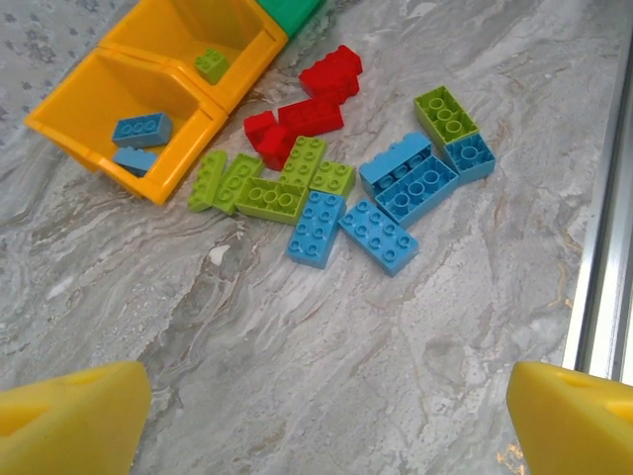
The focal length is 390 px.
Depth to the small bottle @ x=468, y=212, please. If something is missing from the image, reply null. null
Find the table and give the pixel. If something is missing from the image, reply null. x=297, y=376
